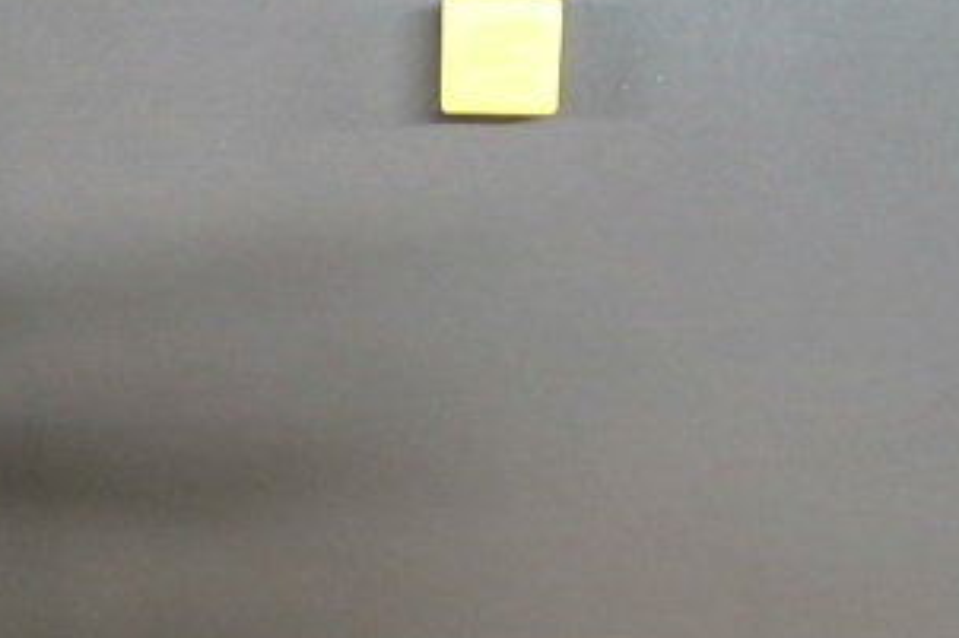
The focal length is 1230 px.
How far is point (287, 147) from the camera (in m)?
0.579
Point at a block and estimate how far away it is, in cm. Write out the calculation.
Location: (500, 52)
Endpoints: (435, 54), (562, 58)
Span in the image = sqrt((562 - 435)**2 + (58 - 54)**2) = 127 px
Real span ~ 5.4 cm
Depth = focal length * real span / span in the image = 1230 * 5.4 / 127 = 52.3 cm
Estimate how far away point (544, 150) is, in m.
0.577
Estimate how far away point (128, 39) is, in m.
0.568
